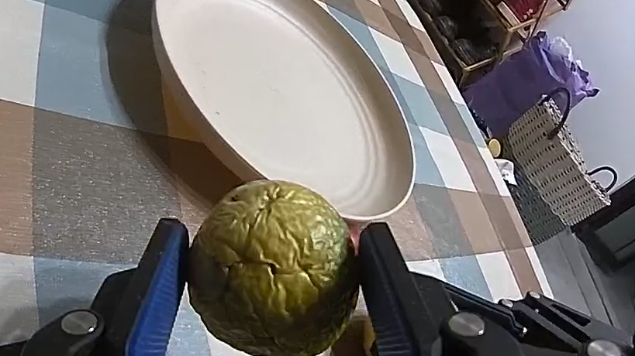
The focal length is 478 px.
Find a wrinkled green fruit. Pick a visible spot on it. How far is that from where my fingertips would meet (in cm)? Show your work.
Where the fingertips would meet: pixel (273, 232), depth ≈ 13.1 cm
Wrinkled green fruit: pixel (274, 271), depth ≈ 9.8 cm
Forward = object depth − fingertip depth = 9.8 − 13.1 = -3.3 cm
Right of the fingertips ≈ 0.0 cm
Down from the fingertips ≈ 0.0 cm
Straight-line distance = √(forward² + right² + down²) = √((-3.3)² + 0.0² + 0.0²) = 3.3 cm
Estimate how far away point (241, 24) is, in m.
0.286
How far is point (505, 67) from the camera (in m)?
1.440
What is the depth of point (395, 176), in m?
0.299
